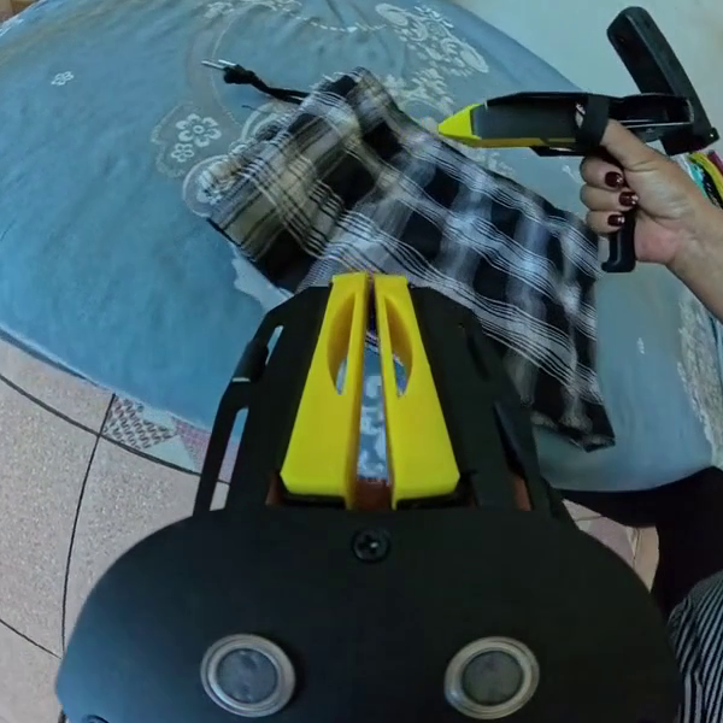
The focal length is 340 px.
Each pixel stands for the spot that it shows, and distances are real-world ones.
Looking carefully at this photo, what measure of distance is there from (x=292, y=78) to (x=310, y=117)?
0.182m

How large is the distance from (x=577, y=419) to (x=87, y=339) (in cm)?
52.9

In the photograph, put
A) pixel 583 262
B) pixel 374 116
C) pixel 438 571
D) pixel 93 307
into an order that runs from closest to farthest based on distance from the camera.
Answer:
pixel 438 571 < pixel 93 307 < pixel 374 116 < pixel 583 262

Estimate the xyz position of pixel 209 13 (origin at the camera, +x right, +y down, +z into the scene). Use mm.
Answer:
(-291, -598, 348)

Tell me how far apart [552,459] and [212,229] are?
474 millimetres

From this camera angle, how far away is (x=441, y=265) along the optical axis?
36.2 cm

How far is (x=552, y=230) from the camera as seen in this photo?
424 mm

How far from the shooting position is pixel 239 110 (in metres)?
0.337

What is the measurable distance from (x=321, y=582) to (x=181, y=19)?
0.730 metres

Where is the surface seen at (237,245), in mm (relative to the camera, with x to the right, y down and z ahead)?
(-112, -101, 278)

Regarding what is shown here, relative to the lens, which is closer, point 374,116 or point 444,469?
point 444,469

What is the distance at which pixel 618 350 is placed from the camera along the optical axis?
1.731 ft

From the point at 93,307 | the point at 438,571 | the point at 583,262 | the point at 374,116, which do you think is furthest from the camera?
the point at 583,262

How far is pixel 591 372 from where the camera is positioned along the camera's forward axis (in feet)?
1.380

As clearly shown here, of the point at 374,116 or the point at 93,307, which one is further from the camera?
the point at 374,116

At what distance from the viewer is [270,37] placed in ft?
1.267

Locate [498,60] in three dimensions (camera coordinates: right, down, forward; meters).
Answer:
(0.409, -0.860, 0.670)

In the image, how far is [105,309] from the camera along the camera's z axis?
250mm

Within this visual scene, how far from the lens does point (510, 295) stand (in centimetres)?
37.4

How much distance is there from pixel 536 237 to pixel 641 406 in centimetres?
41.5

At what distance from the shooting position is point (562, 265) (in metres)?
0.424

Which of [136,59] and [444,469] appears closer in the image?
[444,469]

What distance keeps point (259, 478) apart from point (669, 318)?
1.059 metres
